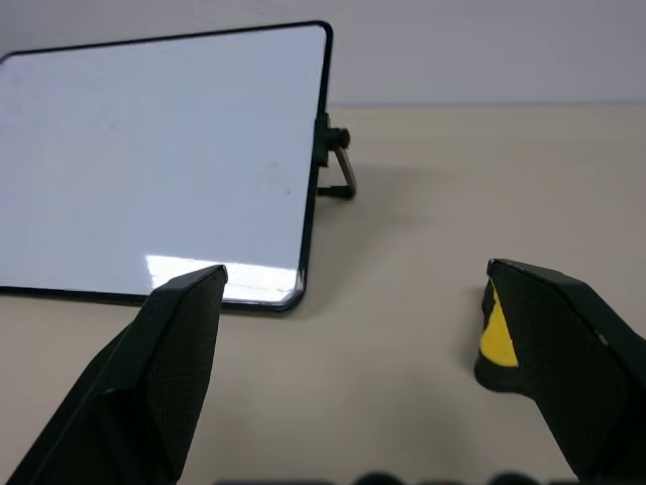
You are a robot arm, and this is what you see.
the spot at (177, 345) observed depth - 7.0 cm
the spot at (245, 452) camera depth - 15.8 cm
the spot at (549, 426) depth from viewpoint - 7.8 cm
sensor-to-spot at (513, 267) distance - 9.2 cm
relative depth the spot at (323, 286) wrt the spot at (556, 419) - 15.8 cm
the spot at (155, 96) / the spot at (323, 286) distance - 17.1 cm
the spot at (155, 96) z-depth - 26.7 cm
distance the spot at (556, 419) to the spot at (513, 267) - 3.3 cm
